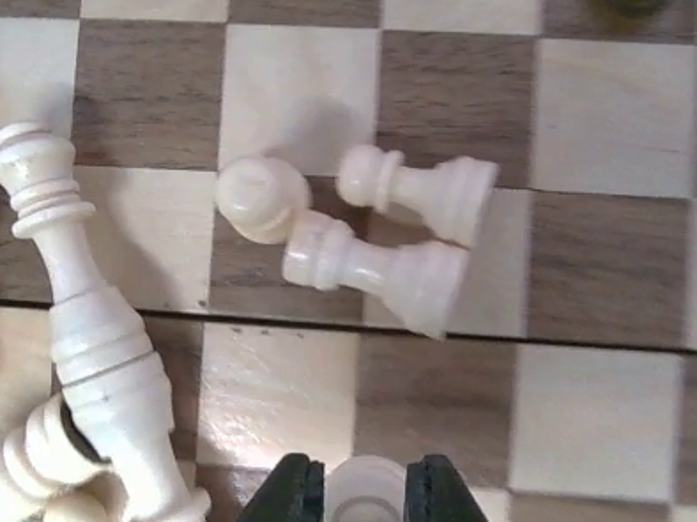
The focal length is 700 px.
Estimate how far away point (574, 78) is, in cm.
13.3
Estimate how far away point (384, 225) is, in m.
0.134
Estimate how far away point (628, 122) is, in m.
0.132
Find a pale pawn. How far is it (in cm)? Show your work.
Position in the image: (418, 278)
Opposite edges: (290, 240), (456, 296)
Span in the image = √((456 − 290)² + (296 − 240)²) = 175 px
Physical span ≈ 3.1 cm
Distance = focal length × physical span ÷ span in the image = 700 × 3.1 ÷ 175 = 12.4 cm
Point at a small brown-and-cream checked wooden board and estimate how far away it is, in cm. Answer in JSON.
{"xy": [650, 400], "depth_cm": 13.1}
